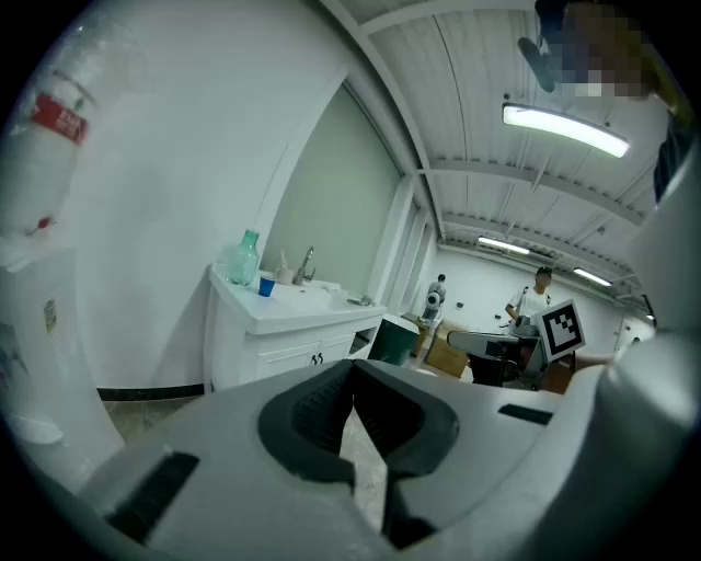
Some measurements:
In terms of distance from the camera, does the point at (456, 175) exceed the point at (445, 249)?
no

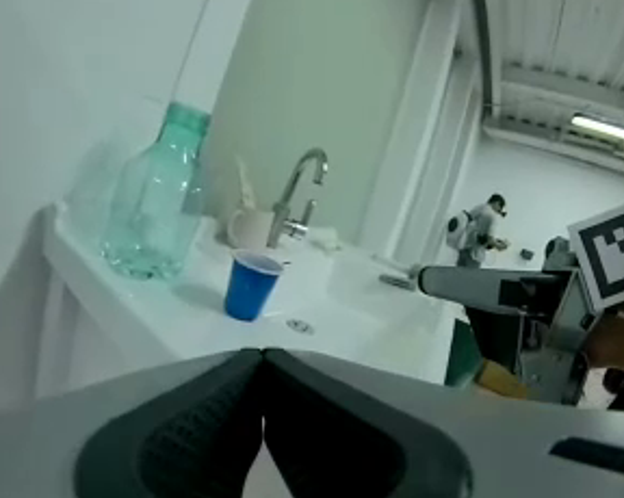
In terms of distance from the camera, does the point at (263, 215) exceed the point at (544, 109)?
no

